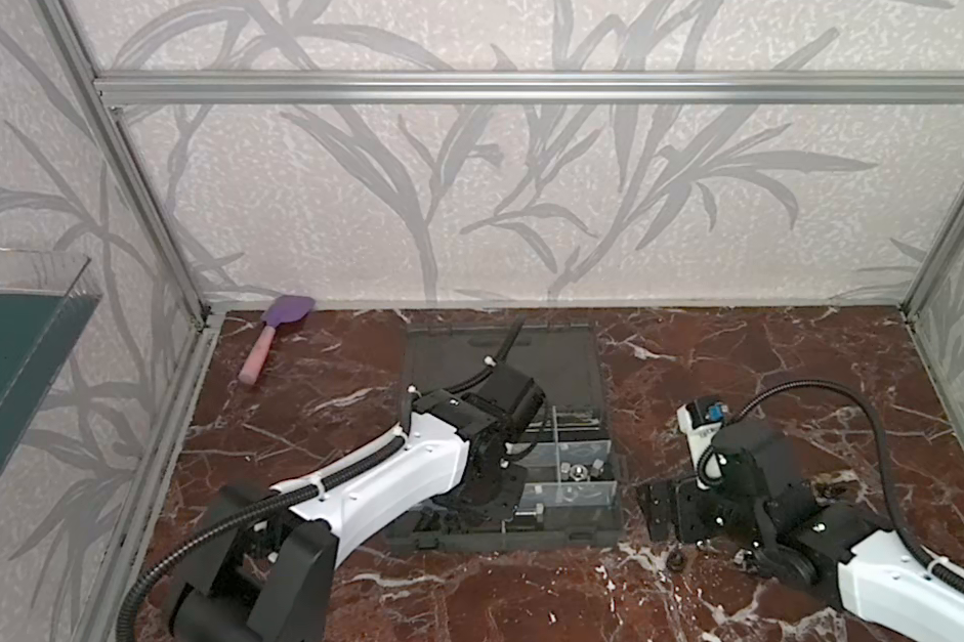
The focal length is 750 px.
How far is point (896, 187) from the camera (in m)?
1.121
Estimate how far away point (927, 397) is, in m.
1.141
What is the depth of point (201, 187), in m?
1.100
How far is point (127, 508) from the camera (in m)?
1.058
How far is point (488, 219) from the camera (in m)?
1.159
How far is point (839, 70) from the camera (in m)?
0.978
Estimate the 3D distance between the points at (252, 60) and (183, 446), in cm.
53.5
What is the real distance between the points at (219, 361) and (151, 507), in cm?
25.0
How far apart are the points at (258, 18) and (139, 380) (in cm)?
54.6
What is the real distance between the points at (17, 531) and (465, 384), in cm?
55.1
